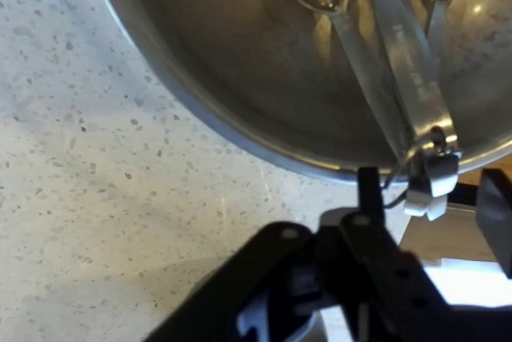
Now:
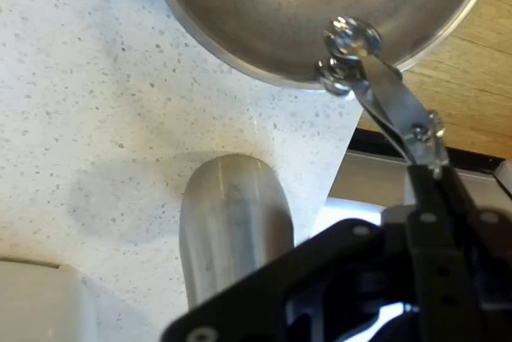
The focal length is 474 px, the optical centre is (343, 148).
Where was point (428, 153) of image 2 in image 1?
moved
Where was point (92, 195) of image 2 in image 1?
[50, 327]
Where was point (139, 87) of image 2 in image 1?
[109, 180]
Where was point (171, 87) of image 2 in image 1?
[156, 177]
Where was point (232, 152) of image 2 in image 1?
hidden
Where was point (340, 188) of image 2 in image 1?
hidden
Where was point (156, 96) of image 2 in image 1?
[134, 190]
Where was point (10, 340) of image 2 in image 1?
out of view
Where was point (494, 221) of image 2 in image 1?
on the gripper
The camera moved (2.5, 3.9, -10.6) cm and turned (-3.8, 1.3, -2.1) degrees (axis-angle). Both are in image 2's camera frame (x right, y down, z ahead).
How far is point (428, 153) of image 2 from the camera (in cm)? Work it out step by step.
Same point in image 1: it moved, so can't triangulate
Depth by eye ≈ 16.4 cm
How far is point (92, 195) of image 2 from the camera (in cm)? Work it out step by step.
Same point in image 1: (50, 327)
Lens distortion: small
With the camera's turn undone = (50, 327) rotated by (3.8, -1.3, 2.1) degrees = (36, 283)
Shift in y = 283 - 195 = 88 px
Pixels from centre = 283 - 148 = 135 px
Depth = (focal length · move down - pixels from centre · move ahead) / shift = (474 · 3.9 - 135 · (-10.6)) / 88 = (1848.6 - (-1431)) / 88 = 3279.6 / 88 = 37.3 cm
